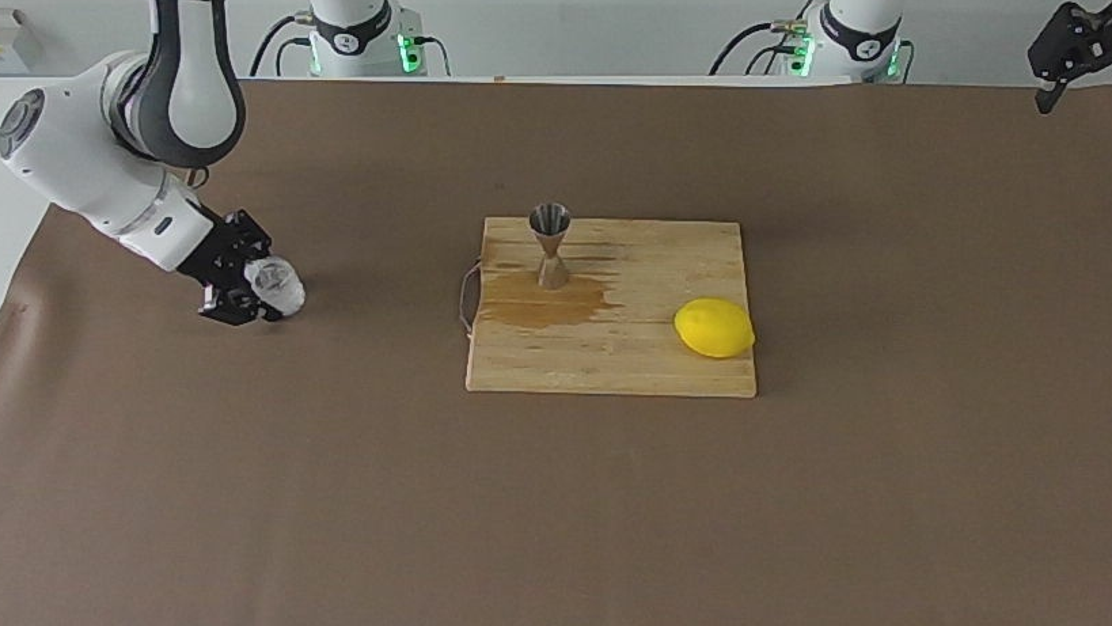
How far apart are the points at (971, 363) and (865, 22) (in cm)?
56.2
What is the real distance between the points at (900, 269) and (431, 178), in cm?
62.8
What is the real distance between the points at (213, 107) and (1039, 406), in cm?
93.0
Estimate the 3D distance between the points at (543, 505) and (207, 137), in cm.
49.4
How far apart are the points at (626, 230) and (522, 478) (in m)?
0.342
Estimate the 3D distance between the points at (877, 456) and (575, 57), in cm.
135.7
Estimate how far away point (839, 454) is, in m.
0.916
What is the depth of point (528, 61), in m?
2.042
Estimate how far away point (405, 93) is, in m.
1.238
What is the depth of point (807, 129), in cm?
120.4
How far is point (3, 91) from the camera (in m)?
1.221
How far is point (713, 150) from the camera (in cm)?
117.8
